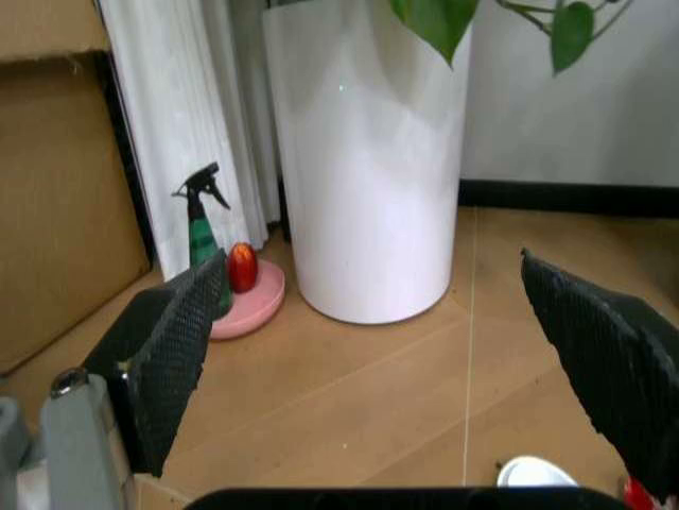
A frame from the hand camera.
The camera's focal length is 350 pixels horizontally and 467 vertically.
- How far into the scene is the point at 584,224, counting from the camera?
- Approximately 33.4 in
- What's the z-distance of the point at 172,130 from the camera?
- Approximately 26.7 in
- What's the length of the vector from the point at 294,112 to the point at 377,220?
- Approximately 7.5 in
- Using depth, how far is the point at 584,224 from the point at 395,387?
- Approximately 25.8 in
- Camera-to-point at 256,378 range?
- Approximately 22.5 in
